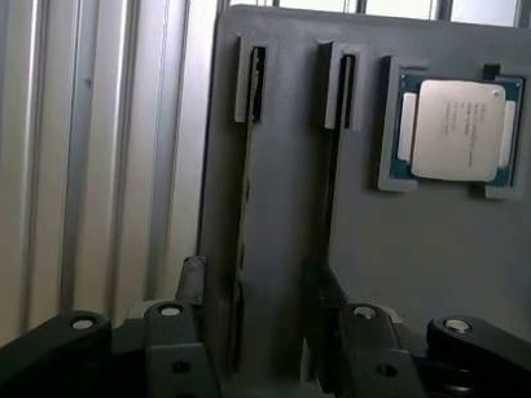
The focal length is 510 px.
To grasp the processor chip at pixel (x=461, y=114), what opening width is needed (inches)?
About 1.5 inches across.
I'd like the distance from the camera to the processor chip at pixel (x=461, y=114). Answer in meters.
About 0.212 meters.
